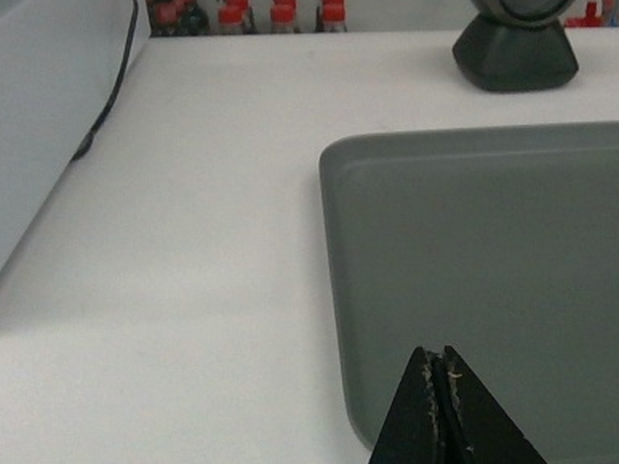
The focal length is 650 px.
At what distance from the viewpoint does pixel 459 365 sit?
0.09 meters

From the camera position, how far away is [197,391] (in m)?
0.27

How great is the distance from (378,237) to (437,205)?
0.05 meters

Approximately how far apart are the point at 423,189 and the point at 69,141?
0.727 feet

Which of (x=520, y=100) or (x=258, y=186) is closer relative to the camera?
(x=258, y=186)

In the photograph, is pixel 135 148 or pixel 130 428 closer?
pixel 130 428

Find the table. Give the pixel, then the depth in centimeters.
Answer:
(167, 436), 25.1 centimeters

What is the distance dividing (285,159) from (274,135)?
1.57 inches

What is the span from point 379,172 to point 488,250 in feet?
0.32

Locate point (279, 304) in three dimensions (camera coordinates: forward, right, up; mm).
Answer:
(312, -14, -35)

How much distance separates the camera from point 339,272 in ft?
1.01

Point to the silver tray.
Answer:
[600,276]

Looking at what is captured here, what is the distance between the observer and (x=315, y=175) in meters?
0.42

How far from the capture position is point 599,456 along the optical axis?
223 mm

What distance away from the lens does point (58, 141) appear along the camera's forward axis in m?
0.40

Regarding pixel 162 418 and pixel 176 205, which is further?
pixel 176 205

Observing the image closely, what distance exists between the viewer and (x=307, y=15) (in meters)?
1.10

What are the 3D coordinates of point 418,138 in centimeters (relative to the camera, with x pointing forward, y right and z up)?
(41.3, 7.0, 6.1)

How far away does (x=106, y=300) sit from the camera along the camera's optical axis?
1.060ft
